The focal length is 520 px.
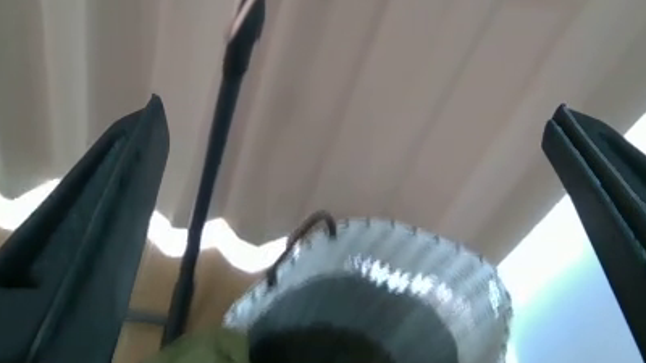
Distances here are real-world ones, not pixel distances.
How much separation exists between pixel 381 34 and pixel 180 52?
0.34 m

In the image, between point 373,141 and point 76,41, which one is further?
point 373,141

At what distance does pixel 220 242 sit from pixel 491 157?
612 millimetres

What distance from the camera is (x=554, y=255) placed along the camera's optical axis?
1032 millimetres

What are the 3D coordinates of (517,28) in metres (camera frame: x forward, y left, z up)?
(0.892, -0.337, 0.267)

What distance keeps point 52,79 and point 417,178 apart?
74.5 cm

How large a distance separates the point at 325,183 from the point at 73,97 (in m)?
0.53

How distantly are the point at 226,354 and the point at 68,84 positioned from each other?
0.57 meters

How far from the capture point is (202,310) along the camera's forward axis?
3.482 ft

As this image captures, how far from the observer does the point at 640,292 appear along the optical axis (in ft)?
0.43

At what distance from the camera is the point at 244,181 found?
112.3 centimetres

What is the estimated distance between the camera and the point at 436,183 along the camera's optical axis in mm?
1176

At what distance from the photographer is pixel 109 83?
886mm

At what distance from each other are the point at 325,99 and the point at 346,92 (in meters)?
0.04

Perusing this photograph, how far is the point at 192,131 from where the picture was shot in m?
0.99

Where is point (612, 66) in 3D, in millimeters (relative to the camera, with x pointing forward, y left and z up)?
(906, -509, 202)

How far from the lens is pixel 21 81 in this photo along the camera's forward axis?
86.6cm

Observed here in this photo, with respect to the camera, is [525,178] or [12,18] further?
[525,178]

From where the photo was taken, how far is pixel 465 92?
991 mm

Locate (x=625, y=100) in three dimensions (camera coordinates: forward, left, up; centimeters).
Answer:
(91.7, -53.6, 14.4)
